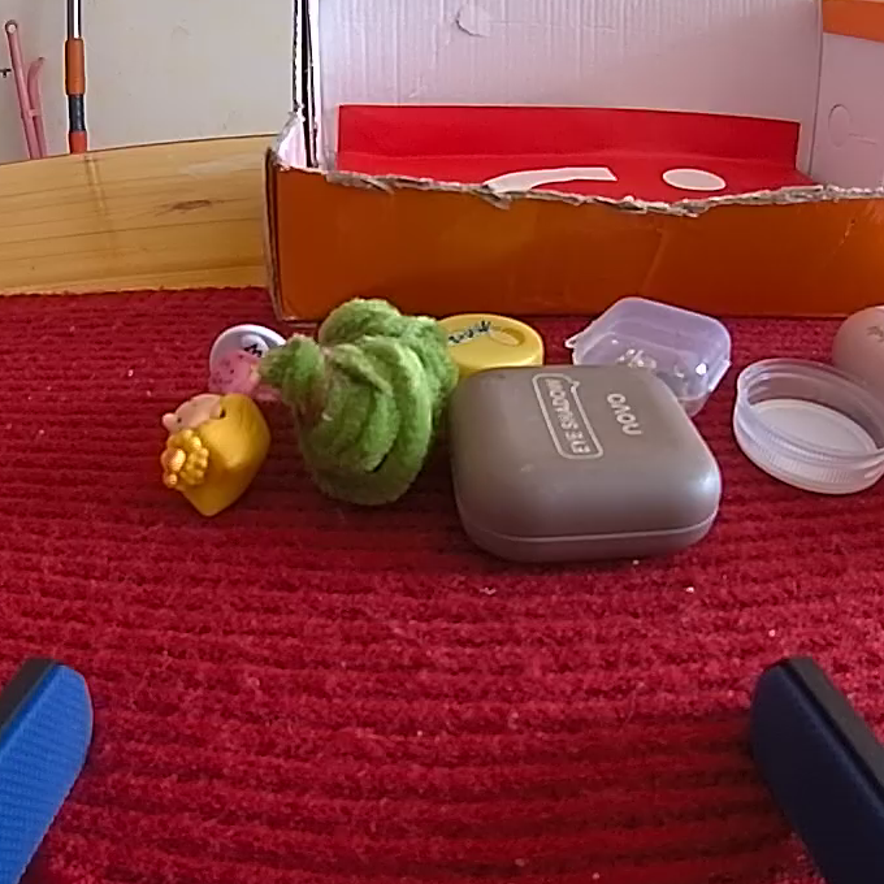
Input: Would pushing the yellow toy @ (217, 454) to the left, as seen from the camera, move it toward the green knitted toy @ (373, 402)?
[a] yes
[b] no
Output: b
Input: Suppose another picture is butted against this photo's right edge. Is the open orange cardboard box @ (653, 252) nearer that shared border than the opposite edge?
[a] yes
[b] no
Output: a
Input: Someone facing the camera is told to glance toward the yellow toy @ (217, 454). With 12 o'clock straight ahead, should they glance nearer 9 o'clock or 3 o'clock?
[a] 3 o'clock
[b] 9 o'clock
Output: a
